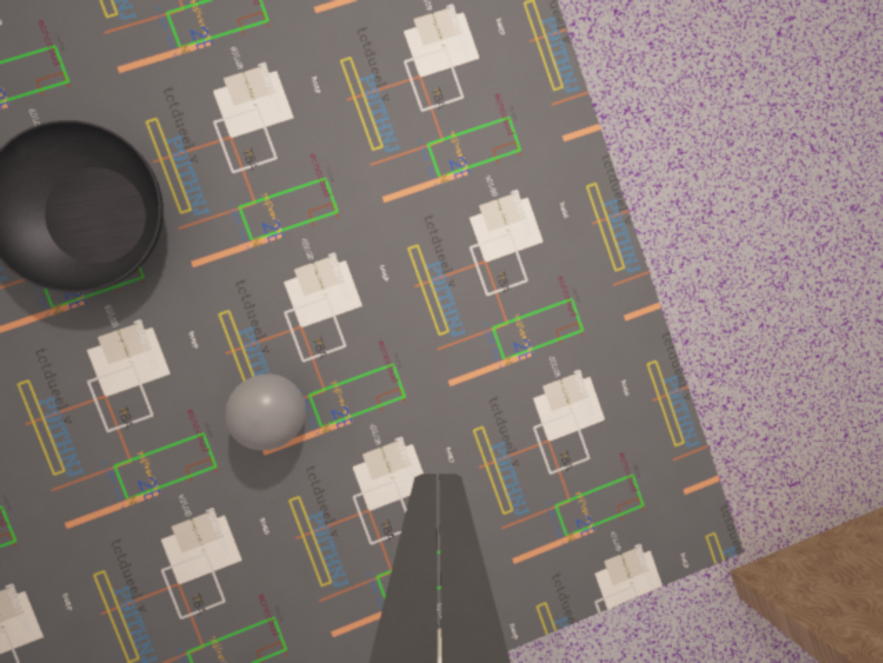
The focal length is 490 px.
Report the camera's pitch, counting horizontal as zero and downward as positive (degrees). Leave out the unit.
85
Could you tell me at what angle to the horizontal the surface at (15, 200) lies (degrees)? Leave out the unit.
44
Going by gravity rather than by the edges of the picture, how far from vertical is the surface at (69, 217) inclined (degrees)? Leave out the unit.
90
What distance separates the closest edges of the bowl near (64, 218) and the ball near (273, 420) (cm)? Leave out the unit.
11.2
